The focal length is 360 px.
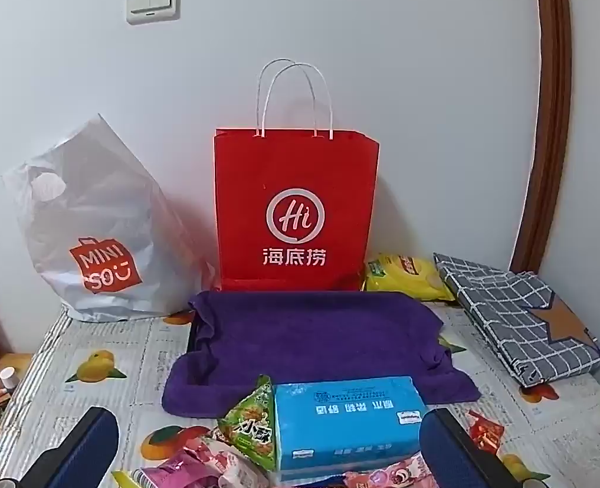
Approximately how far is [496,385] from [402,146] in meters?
0.439

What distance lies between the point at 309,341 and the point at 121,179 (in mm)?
336

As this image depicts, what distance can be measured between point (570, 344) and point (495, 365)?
177mm

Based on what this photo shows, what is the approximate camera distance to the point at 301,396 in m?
0.325

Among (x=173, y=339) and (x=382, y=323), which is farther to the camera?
(x=382, y=323)

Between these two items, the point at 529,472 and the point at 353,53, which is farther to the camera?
the point at 353,53

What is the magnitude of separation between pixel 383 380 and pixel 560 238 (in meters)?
0.608

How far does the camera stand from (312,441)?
0.922 ft

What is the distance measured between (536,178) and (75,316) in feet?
3.130

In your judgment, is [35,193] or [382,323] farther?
[382,323]

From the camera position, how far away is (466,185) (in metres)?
0.696

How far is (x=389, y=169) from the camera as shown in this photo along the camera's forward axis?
0.659 meters

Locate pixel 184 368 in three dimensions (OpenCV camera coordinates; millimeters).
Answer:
(-131, 139, 380)

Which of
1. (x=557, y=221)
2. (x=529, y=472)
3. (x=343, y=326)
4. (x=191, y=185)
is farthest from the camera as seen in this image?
(x=557, y=221)

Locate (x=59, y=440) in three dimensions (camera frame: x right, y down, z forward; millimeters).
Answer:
(-267, 208, 292)

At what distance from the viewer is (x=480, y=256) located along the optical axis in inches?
30.13

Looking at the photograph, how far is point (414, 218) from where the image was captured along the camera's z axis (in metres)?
0.703

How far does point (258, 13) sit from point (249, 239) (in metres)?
0.384

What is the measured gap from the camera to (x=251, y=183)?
49.6cm

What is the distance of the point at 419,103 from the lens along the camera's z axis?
61.9 centimetres

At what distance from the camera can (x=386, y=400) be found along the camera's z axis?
0.326 m

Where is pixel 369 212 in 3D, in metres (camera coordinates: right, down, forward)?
(0.103, -0.049, 0.532)

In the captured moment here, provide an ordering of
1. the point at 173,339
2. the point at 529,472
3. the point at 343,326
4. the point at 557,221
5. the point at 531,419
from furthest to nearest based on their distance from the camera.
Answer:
the point at 557,221 > the point at 343,326 > the point at 173,339 > the point at 531,419 > the point at 529,472
